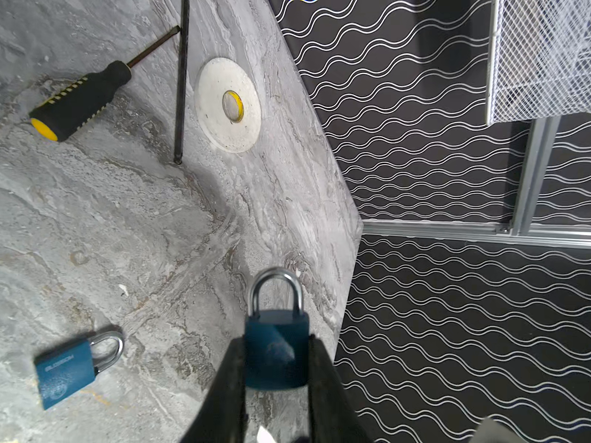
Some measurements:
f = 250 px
the blue padlock @ [277, 352] z-depth (m): 0.089
the white tape roll @ [228, 104] vs the hex key @ [181, 80] nearer: hex key
distance camera to the point at [419, 353] (m): 0.656
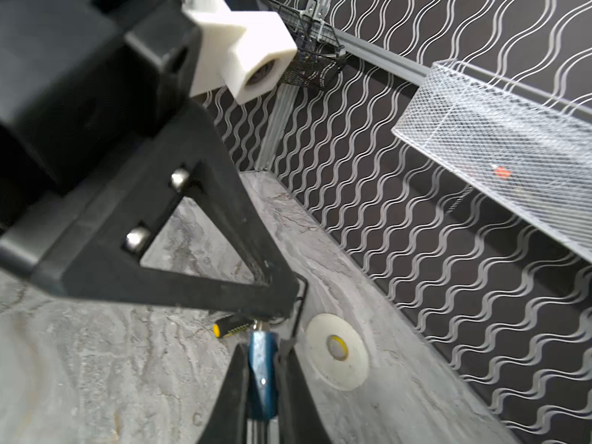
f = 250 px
the blue padlock @ [262, 368] z-depth (m): 0.083
the point at [525, 264] vs the point at [121, 158] nearer: point at [121, 158]
distance camera to the point at [241, 78] (m): 0.114
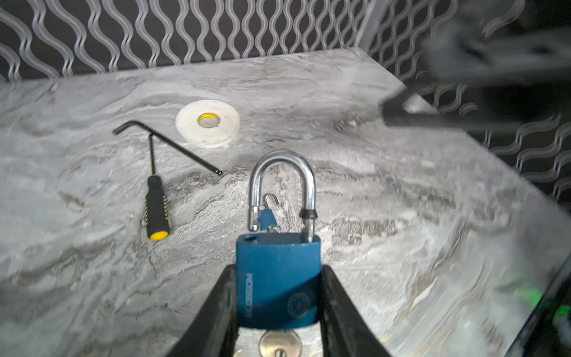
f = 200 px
the point at [158, 174] z-depth (m): 0.318
the hex key @ [185, 152] vs the large blue padlock @ [279, 253] nearer: large blue padlock
distance camera to the brass key @ [279, 343] (m): 0.084
